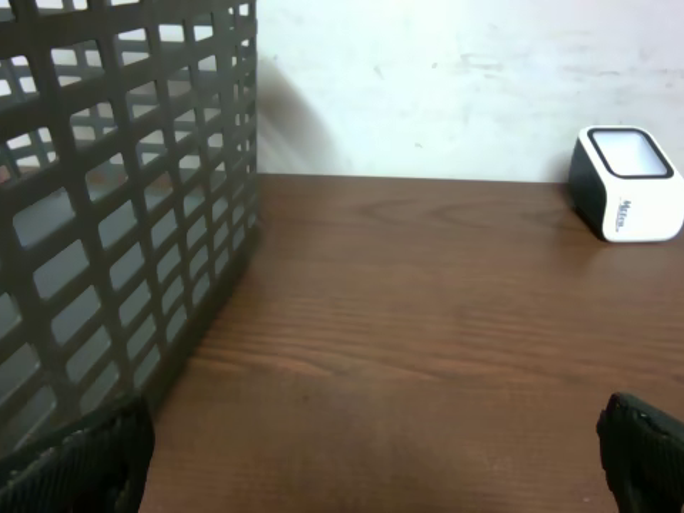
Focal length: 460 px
### depth of the spot at [570, 143]
[m] Digits only.
0.567

### The spot at [30, 334] — depth? [m] Digits only.
0.180

### Judge whether the spot at [224, 445] lies more than 0.2 metres away from the camera.
Yes.

### How much farther off is the spot at [235, 218] than the spot at [80, 278]? [m] Digits only.
0.187

### Distance of the spot at [470, 40] from the lens? [m] Digits only.
0.519

### What's the distance to the spot at [572, 238] from the camera position? [m] Digits only.
0.474

